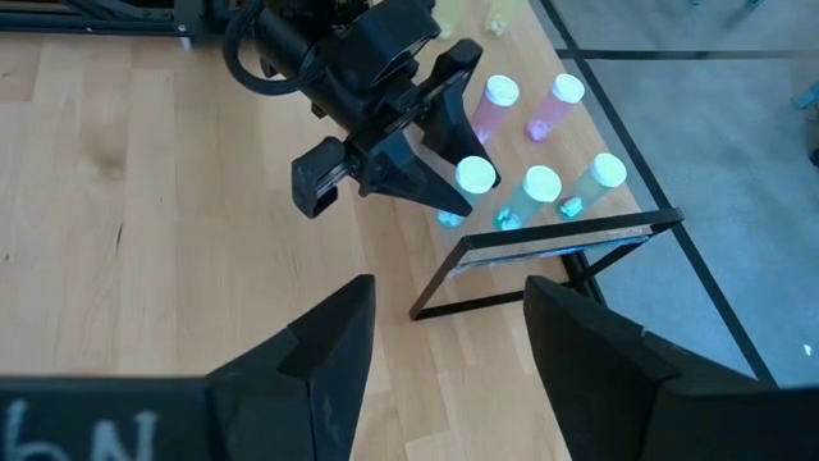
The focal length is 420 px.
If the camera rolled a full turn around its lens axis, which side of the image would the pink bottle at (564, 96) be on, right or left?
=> right
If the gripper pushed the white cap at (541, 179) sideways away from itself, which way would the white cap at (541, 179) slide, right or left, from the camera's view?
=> right
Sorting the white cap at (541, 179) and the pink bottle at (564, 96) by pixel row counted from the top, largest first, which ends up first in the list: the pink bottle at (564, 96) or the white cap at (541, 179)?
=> the white cap
